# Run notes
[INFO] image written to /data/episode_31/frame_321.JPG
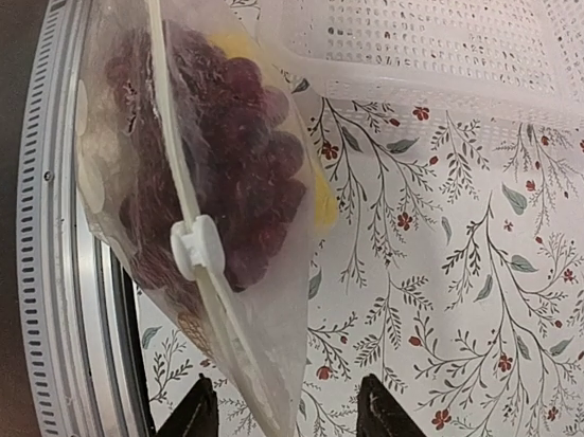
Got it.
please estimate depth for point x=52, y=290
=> Around 300 millimeters
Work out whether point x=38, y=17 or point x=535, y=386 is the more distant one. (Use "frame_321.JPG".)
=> Point x=38, y=17
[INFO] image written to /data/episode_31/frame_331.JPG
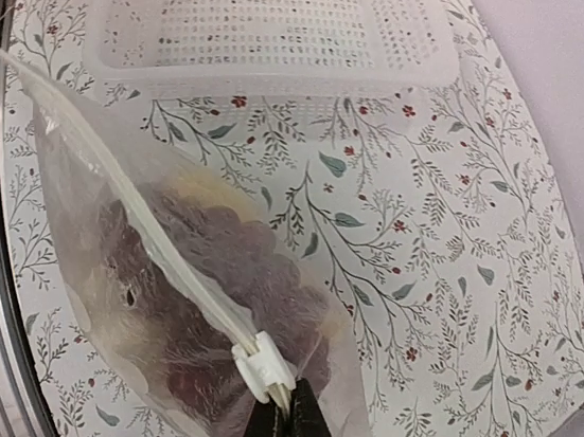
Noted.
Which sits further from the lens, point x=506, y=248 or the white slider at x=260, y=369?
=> Point x=506, y=248
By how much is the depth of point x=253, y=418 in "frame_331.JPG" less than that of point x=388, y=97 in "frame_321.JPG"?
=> 232 millimeters
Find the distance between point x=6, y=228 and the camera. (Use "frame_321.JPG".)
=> Around 315 millimeters
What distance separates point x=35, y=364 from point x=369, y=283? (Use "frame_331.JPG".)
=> Around 351 millimeters
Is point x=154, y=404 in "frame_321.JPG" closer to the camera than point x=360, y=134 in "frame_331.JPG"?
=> Yes
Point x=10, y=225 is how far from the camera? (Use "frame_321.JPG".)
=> Around 315 millimeters
